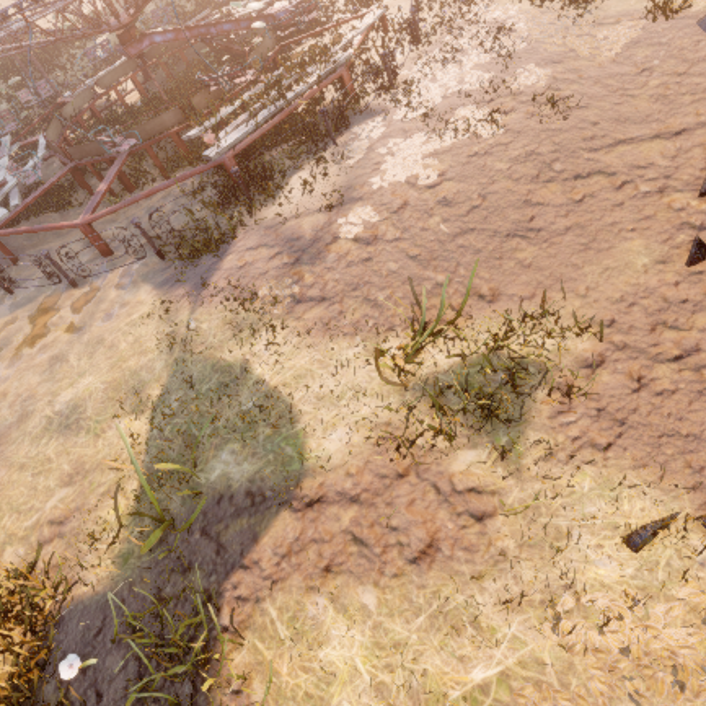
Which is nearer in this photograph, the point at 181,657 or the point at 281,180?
the point at 181,657

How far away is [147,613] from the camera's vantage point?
16.9 ft

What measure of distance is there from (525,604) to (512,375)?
223cm

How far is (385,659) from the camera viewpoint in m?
4.32

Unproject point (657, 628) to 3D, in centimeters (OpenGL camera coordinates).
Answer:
(209, -189, -390)

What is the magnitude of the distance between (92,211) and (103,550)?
22.8ft

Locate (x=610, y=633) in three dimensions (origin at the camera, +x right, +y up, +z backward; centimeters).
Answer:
(181, -197, -397)

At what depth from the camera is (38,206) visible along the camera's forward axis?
13.8 meters

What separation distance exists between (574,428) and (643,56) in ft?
24.2

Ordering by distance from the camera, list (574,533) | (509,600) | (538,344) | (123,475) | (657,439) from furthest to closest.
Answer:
(123,475) → (538,344) → (657,439) → (574,533) → (509,600)

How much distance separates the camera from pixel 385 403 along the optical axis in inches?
240

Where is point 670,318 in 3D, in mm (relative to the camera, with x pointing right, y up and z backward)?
(3307, 379, -5702)

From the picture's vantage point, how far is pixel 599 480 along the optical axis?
4.93 meters

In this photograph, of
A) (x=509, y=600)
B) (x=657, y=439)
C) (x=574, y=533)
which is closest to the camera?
(x=509, y=600)

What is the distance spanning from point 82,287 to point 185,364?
428 centimetres

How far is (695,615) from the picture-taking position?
12.9 feet

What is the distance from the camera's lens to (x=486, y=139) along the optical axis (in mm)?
8242

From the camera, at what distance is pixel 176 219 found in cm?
1020

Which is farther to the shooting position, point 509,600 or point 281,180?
point 281,180

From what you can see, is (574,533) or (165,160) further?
(165,160)

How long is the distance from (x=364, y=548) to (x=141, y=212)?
9.13 metres

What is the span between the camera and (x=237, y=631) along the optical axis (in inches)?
173

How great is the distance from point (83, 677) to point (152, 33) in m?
13.9
